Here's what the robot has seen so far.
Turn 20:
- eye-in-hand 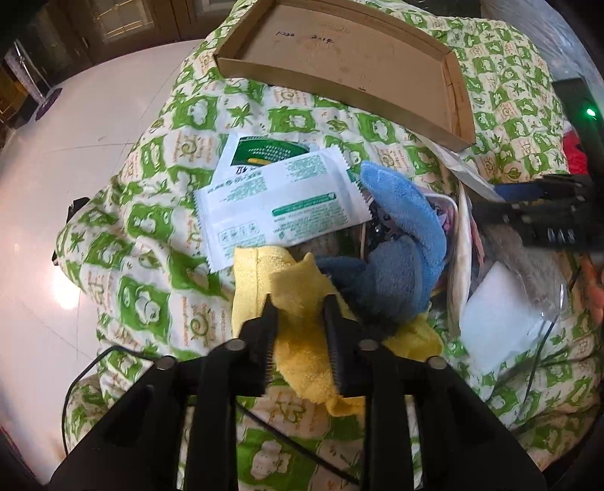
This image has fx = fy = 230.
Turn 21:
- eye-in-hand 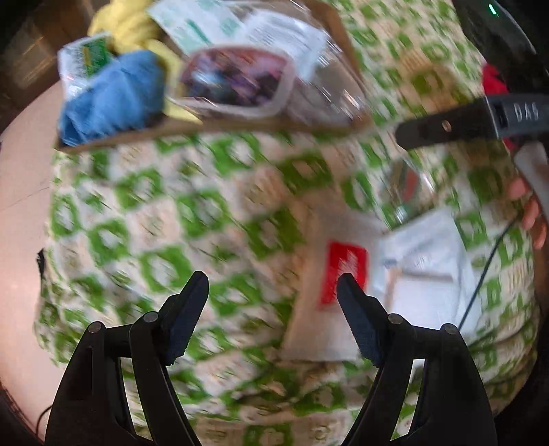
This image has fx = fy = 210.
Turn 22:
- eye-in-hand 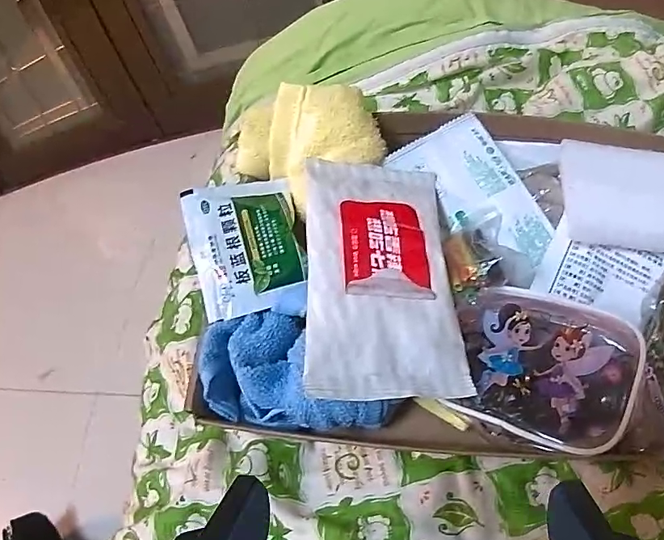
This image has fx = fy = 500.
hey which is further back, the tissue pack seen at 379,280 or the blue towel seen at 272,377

blue towel

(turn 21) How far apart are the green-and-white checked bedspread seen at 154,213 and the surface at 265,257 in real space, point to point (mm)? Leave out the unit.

102

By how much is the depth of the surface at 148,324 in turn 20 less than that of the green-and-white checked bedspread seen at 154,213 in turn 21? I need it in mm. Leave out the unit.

28

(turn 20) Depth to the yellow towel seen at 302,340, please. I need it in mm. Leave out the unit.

113

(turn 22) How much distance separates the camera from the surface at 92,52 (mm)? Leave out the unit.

1157

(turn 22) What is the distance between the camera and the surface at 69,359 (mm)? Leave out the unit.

975

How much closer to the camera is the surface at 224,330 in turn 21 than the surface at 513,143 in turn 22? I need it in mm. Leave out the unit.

141

